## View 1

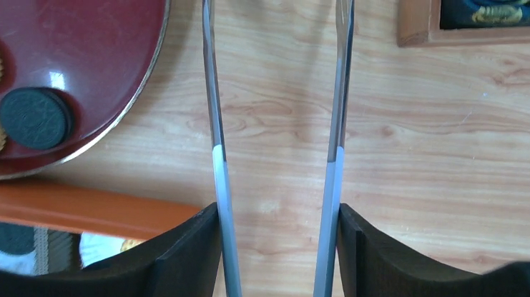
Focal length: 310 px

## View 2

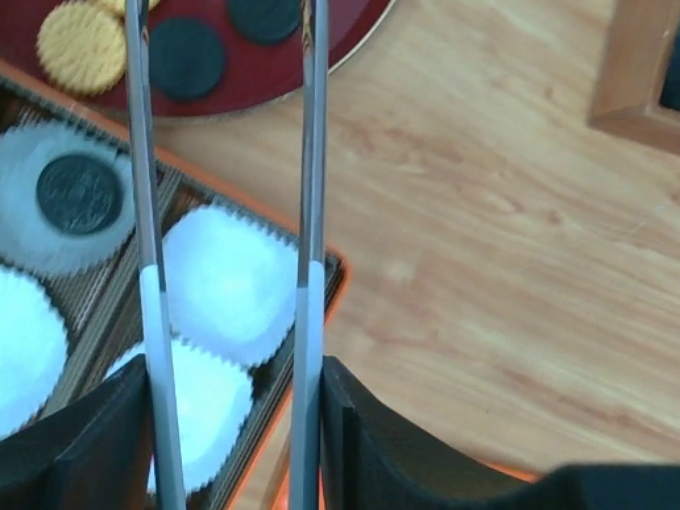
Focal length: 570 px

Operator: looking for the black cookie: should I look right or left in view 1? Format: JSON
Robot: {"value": "left"}
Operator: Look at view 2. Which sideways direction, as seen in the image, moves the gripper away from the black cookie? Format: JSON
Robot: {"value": "right"}
